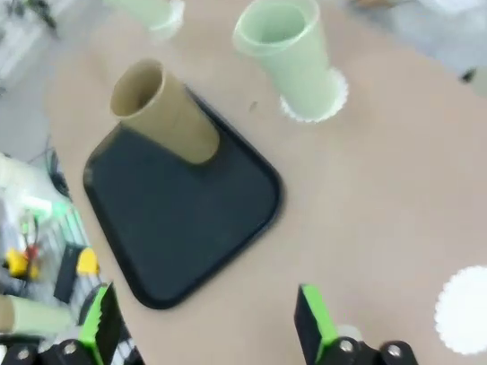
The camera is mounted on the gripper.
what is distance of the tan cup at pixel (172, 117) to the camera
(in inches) Somewhere near 14.4 inches.
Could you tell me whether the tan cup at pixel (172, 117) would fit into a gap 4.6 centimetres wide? no
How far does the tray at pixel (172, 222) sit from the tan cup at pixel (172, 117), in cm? It's about 16.1 centimetres.
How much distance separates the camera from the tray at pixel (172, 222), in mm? I'd say 466 millimetres.
